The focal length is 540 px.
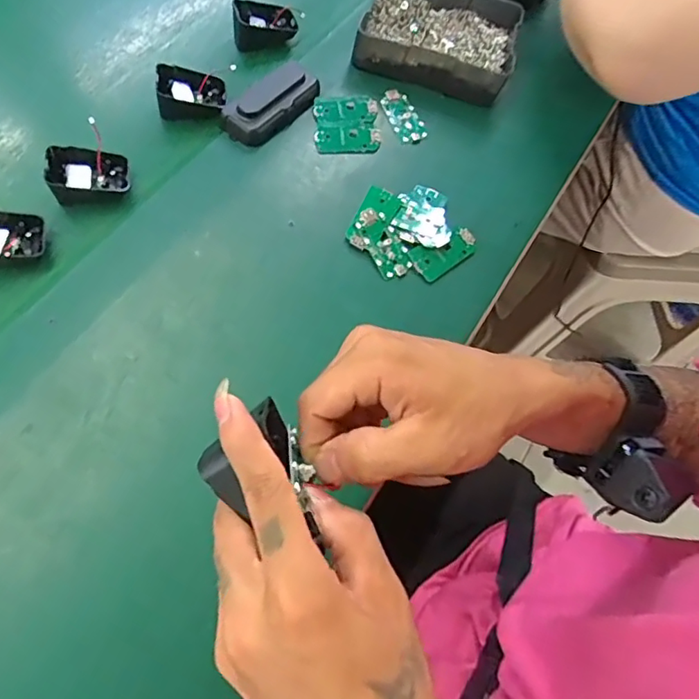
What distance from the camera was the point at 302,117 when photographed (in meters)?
0.509

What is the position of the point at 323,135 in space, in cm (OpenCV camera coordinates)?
(-2.7, -21.0, 50.6)

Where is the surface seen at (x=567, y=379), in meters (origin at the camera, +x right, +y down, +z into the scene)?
(0.111, 0.013, 0.303)

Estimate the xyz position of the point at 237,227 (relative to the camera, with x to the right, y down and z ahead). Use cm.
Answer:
(-10.1, -10.9, 46.2)

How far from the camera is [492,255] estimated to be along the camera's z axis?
0.490m

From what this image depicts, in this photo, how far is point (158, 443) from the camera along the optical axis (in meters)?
0.399

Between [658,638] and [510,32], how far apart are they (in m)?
0.550

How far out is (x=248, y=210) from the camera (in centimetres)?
46.8

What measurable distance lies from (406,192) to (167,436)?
0.303 metres

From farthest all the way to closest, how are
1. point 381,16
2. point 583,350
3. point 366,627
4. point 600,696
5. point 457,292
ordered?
point 583,350
point 381,16
point 457,292
point 600,696
point 366,627

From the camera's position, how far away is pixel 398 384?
0.829ft

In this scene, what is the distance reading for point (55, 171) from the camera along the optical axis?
1.383ft

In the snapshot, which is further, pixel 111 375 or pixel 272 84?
pixel 272 84

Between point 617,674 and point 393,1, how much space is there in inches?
23.94

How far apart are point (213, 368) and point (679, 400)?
313 millimetres

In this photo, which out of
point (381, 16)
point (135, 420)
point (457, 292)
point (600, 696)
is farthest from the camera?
point (381, 16)

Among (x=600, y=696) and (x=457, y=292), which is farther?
(x=457, y=292)

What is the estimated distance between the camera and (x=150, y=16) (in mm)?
550

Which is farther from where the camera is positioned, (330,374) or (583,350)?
(583,350)

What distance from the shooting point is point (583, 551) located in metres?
0.457

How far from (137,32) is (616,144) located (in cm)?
59.9

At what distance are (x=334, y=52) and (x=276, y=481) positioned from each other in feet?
1.649

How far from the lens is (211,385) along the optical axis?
42.2cm
